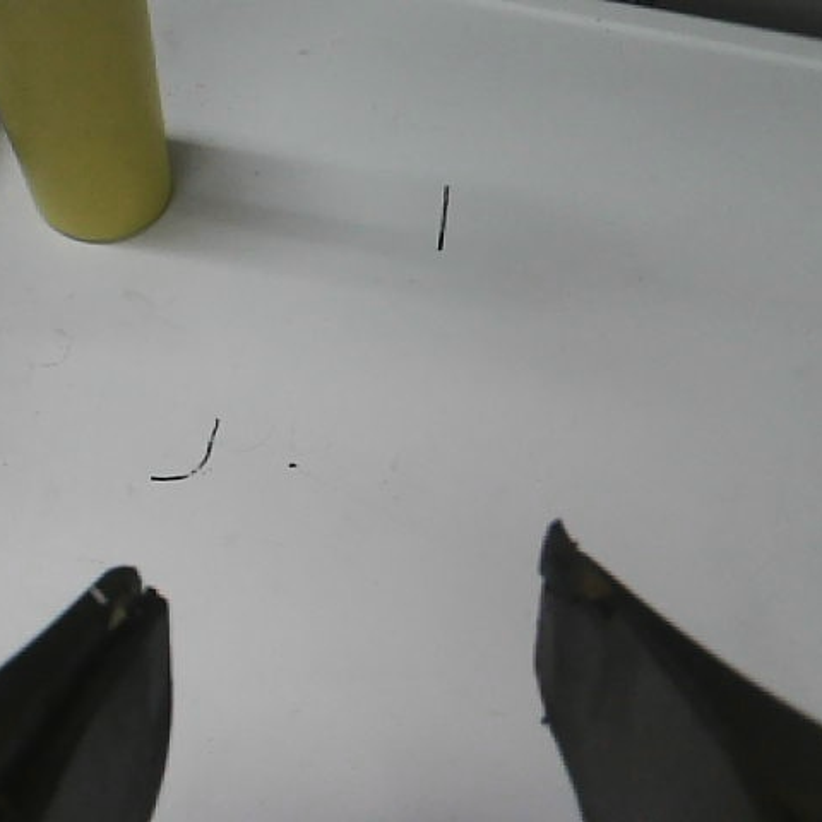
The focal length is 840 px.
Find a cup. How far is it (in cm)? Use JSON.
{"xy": [69, 64], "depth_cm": 28.8}
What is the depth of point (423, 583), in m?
0.328
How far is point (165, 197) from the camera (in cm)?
38.4
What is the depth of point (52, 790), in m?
0.077
